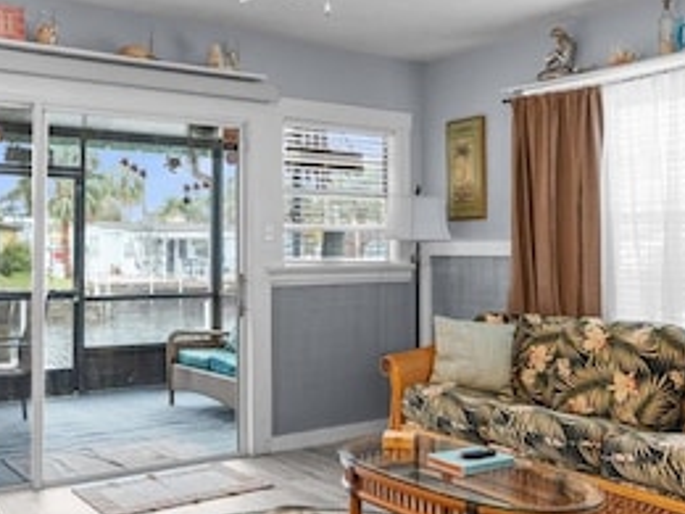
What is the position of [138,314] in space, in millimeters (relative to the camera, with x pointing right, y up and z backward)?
(-1216, -346, -4892)

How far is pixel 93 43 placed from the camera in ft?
14.2

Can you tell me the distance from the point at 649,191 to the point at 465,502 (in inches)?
92.0

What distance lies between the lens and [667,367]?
3738 millimetres

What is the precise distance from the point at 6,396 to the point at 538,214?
3.00 m

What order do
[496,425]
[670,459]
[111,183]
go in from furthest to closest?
[111,183] > [496,425] > [670,459]

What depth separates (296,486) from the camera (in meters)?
4.19

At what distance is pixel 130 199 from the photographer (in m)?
4.70

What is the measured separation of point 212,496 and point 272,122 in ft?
7.13

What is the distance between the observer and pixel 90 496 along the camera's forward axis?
3923 millimetres

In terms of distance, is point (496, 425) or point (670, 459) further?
point (496, 425)

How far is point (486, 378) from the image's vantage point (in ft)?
14.1

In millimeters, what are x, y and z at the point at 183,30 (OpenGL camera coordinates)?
(-887, 1244, -4607)

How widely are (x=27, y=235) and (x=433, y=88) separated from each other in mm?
2802

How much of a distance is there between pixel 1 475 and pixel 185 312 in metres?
1.44

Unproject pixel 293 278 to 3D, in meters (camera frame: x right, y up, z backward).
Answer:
(-0.30, -0.13, -5.03)

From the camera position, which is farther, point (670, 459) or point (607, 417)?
point (607, 417)

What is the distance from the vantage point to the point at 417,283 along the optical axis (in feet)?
18.3

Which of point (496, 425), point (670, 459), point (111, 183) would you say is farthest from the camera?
point (111, 183)

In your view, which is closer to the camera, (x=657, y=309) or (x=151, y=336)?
(x=657, y=309)

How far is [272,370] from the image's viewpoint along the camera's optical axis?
16.2 feet

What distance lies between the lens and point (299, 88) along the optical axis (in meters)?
5.09

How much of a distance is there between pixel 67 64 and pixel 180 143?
0.85 meters
